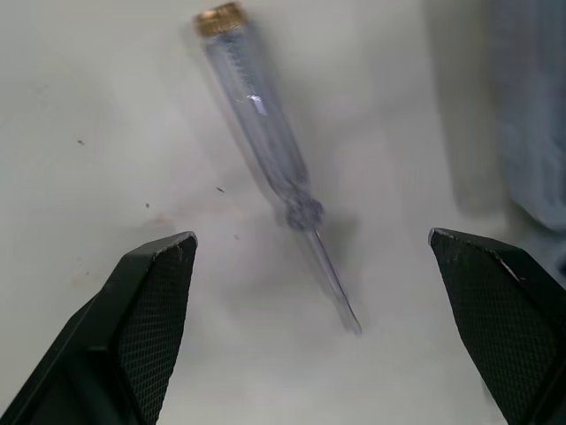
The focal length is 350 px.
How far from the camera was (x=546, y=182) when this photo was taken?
10.6cm

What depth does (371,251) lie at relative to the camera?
131mm

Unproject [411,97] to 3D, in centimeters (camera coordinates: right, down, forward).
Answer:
(3.9, -3.6, 10.9)

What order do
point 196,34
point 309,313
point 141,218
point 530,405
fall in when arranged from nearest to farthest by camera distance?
point 530,405 → point 196,34 → point 141,218 → point 309,313

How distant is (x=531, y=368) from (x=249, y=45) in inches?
3.80

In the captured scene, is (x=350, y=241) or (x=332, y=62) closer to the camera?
(x=332, y=62)

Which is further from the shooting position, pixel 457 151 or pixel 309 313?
pixel 309 313

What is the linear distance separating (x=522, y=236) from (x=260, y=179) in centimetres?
9.9

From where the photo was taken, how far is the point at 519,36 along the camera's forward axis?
89 millimetres

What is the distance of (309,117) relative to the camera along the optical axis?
0.350ft

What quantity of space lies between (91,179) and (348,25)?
0.089 m

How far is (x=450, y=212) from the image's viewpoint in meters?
0.128

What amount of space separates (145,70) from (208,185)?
37mm

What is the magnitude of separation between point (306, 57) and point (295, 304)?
88 mm

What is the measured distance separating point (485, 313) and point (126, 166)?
104mm

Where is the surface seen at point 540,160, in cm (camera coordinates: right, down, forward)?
(7.6, -1.5, 10.3)

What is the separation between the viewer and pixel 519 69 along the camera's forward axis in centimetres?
9.3

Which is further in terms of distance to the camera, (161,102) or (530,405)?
(161,102)

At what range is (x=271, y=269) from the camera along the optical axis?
129 millimetres

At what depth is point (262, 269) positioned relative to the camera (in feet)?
0.421

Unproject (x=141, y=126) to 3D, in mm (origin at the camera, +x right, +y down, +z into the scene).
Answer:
(-42, -25, 102)

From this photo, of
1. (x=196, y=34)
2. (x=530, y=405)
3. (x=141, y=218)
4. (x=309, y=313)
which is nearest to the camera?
(x=530, y=405)

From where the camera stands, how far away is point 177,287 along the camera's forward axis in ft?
0.282
